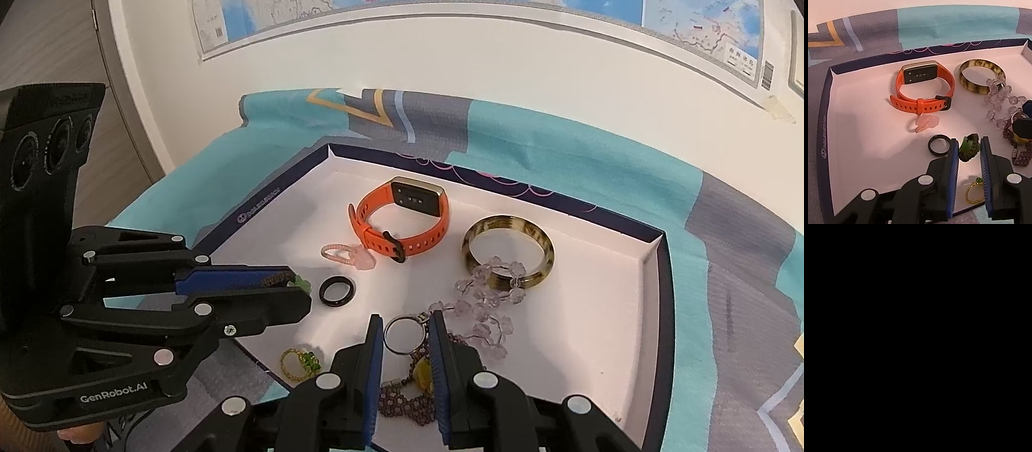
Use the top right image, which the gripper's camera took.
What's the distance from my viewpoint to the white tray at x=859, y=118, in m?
The white tray at x=859, y=118 sits about 0.194 m away.
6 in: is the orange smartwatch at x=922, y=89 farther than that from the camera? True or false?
True.
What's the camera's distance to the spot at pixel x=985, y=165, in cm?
It's about 9.0 cm away.
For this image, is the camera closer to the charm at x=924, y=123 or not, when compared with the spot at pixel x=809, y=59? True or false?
True.
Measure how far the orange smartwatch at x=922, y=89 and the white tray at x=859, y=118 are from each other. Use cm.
Close to 7.9 cm.
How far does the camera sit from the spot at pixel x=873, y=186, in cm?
Close to 14.8 cm.
